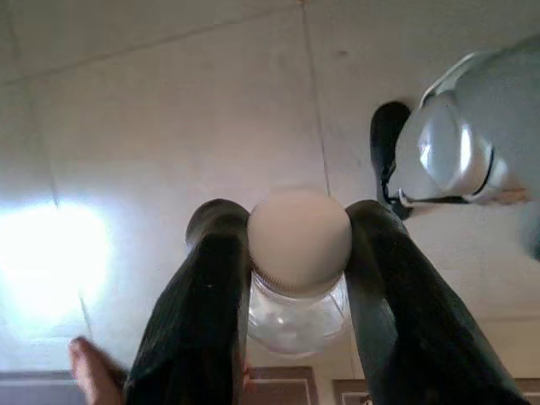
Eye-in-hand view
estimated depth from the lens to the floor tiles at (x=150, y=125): 64.9 cm.
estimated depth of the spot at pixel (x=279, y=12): 57.4 cm.
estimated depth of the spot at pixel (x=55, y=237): 75.1 cm.
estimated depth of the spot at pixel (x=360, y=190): 60.2 cm.
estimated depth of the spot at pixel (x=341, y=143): 59.7 cm.
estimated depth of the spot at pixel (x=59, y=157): 71.1 cm.
